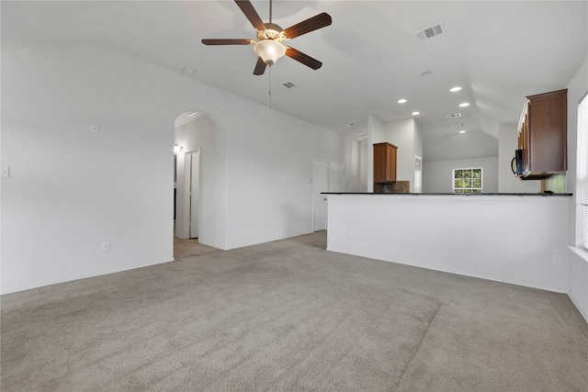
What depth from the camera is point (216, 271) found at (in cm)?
372

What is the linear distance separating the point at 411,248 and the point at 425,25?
3.13 metres

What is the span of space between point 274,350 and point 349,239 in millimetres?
3289

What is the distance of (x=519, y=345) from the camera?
1.92m

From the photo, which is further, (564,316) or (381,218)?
(381,218)

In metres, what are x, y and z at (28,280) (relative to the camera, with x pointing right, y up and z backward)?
(-3.14, -1.00, -3.00)

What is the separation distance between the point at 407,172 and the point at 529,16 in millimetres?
4783

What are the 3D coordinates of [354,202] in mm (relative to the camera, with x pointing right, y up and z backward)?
(1153, -123, -4855)

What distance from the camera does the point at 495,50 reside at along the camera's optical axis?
304 centimetres

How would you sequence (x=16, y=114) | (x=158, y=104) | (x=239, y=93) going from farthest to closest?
1. (x=239, y=93)
2. (x=158, y=104)
3. (x=16, y=114)

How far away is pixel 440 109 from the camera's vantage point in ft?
20.2

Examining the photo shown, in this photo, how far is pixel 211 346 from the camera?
6.21ft

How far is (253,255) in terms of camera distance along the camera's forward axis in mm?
4645

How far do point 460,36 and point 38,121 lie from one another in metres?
5.26

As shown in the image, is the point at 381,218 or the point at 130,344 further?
the point at 381,218

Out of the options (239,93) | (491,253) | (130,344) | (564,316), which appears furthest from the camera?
(239,93)

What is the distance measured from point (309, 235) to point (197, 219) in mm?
2940

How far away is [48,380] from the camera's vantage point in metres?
1.54

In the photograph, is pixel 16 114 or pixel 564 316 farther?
pixel 16 114

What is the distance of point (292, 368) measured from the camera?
1.66m

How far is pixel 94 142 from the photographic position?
3479mm

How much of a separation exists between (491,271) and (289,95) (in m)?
4.54

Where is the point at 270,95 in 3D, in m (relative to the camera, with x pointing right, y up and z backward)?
(-0.48, 2.08, -5.22)
